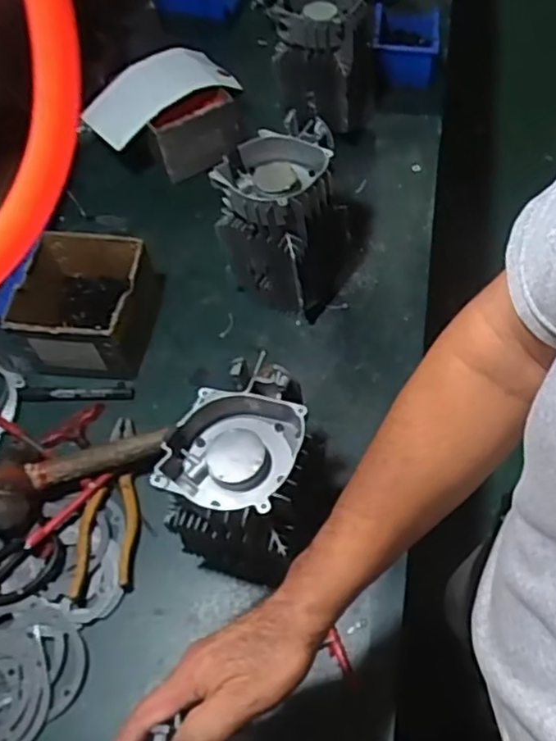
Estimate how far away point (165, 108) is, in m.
0.960
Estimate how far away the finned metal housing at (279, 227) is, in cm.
84.4
